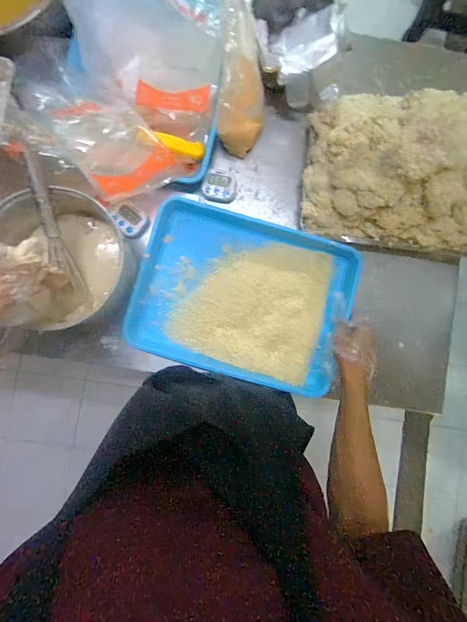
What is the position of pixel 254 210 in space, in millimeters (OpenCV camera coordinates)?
(47, -215, 646)

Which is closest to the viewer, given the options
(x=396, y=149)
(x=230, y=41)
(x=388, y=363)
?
(x=230, y=41)

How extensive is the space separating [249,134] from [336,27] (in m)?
0.221

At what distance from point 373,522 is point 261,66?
1.773 meters

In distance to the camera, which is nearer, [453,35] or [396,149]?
[396,149]

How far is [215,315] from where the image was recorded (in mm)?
637

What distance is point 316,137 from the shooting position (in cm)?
60.5

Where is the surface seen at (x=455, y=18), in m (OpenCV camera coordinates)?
(1.099, -1.447, 1.424)

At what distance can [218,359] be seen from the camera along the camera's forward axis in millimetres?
631

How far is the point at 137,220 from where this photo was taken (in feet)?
2.048

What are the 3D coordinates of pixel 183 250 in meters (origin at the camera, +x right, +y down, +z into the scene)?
(-0.099, -0.126, 0.634)

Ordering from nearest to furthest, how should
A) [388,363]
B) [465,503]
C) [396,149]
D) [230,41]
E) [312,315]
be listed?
[230,41], [396,149], [312,315], [388,363], [465,503]

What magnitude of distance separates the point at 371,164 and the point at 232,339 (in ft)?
1.333

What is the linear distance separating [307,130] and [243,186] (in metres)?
0.176

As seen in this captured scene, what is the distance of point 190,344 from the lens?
634mm

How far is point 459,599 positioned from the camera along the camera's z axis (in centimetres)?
129.9

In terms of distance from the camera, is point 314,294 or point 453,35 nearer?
point 314,294

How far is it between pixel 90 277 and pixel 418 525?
1729 millimetres

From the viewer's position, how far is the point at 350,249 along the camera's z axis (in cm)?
60.4

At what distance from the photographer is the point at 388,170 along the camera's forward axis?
500mm

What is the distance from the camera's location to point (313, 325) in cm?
61.1

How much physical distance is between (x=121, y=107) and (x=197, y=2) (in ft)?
0.839
